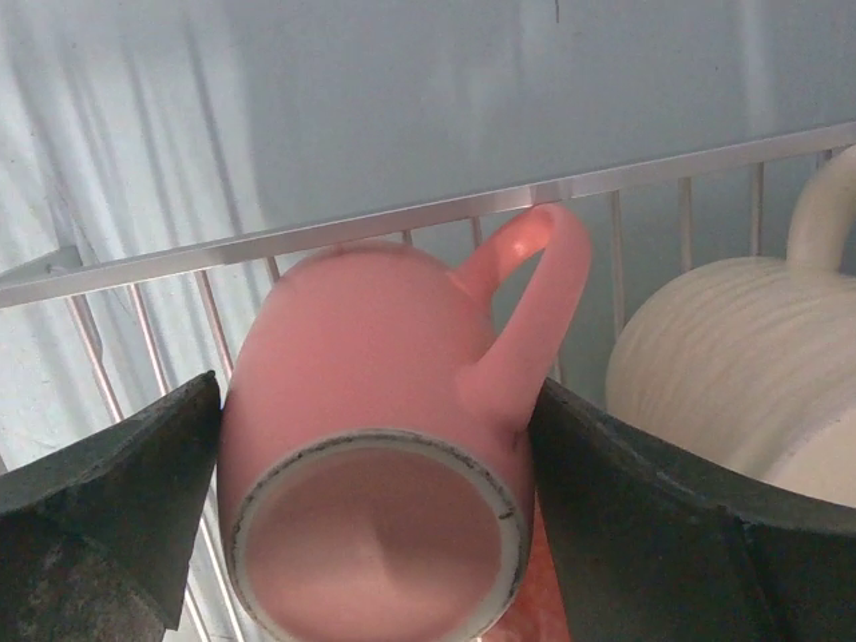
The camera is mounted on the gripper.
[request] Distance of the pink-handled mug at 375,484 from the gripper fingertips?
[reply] 4.9 cm
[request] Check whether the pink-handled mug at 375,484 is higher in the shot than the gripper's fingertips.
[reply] no
